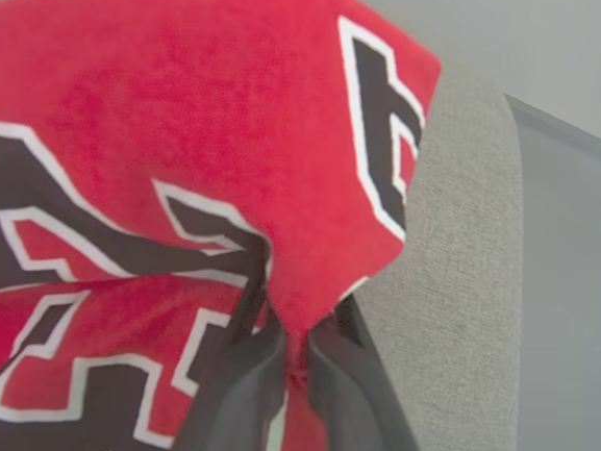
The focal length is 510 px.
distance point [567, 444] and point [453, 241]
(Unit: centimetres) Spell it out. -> Fifty-six centimetres.
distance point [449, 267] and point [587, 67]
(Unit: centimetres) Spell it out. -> Fifty-six centimetres.
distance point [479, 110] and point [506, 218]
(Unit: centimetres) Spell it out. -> Eight centimetres.
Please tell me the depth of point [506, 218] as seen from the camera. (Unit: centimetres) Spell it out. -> Thirty-three centimetres.
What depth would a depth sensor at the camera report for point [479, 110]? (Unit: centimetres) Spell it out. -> Thirty-five centimetres.
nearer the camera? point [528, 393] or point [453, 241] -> Point [453, 241].
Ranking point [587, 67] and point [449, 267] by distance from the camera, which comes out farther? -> Point [587, 67].
